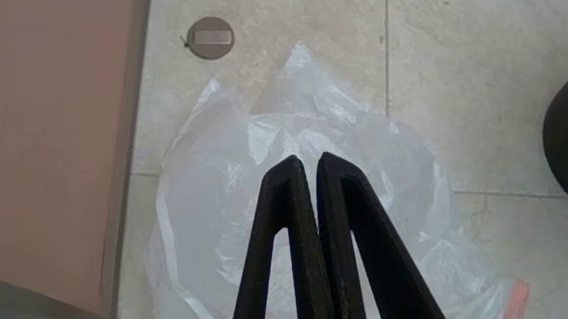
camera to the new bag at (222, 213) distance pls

Roughly 0.519 m.

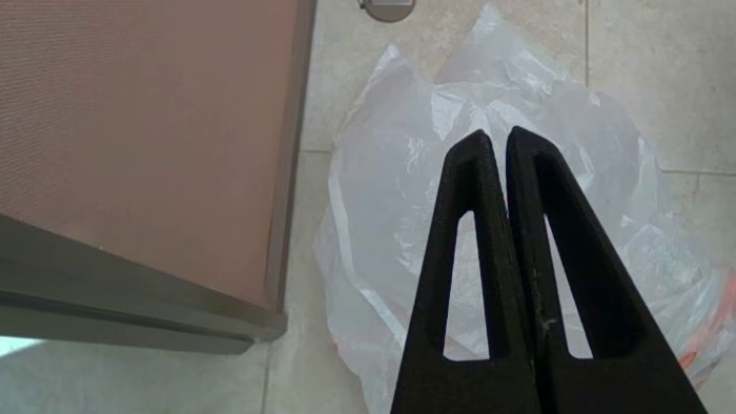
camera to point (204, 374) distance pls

Roughly 0.675 m.

